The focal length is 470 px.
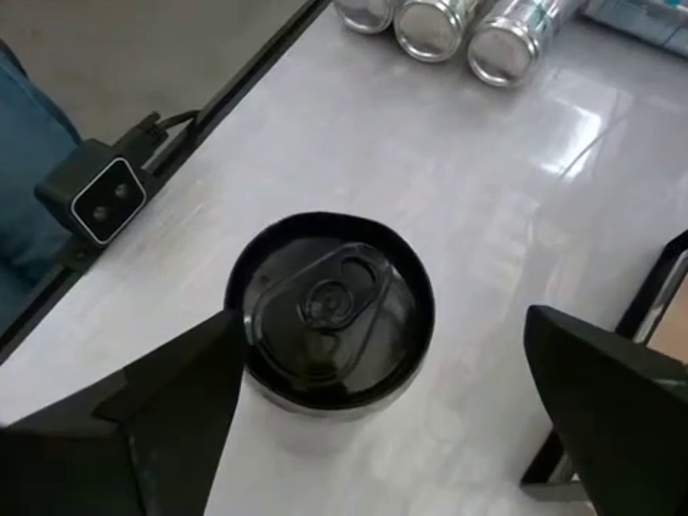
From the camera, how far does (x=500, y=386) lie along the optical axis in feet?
0.907

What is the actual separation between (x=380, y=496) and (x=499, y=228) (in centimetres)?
18.9

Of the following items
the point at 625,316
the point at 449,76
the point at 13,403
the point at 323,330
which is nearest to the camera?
the point at 323,330

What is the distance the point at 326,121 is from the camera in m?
0.351

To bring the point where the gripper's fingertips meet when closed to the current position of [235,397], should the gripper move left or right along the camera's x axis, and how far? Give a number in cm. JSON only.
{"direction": "left", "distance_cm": 3.3}

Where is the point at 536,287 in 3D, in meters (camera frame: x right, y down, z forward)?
(0.128, 0.019, 0.305)

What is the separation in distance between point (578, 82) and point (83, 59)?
1.314 m

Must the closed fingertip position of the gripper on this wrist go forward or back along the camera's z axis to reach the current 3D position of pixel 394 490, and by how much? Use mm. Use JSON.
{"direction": "forward", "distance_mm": 139}

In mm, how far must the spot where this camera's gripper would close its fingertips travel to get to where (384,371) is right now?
15

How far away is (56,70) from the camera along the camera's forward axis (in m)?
1.223

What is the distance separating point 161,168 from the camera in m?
0.310

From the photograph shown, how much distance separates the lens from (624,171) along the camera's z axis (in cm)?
35.5

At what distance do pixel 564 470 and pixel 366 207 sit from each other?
194mm

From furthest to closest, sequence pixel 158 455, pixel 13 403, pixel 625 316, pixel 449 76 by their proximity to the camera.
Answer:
pixel 449 76, pixel 625 316, pixel 13 403, pixel 158 455

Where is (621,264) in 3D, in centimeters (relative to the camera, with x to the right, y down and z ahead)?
(19.2, 0.4, 31.9)

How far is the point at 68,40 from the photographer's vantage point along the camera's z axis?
127.4cm

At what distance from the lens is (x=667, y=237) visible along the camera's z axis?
1.087 ft

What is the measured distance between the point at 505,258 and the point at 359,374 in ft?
0.735

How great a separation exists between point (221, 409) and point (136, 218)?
0.249m

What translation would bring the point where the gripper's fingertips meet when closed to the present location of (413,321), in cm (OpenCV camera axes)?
(0.9, -0.1, 1.7)

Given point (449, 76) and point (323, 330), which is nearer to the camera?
point (323, 330)

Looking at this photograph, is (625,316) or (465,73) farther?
(465,73)

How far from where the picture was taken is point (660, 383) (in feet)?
0.221

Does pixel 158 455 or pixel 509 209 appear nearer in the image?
pixel 158 455

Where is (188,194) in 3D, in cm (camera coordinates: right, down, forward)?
(-10.7, -4.4, 31.7)

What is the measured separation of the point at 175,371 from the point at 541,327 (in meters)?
0.073

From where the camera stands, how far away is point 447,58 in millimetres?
369
